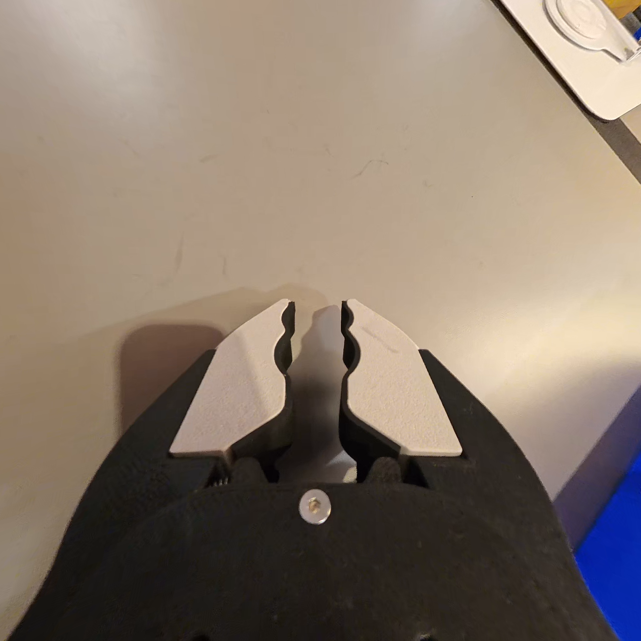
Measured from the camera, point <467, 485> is 0.06 m away.
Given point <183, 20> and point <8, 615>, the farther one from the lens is point <183, 20>.
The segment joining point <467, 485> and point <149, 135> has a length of 0.22 m.
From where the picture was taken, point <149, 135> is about 0.16 m away.
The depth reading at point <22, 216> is 0.13 m.
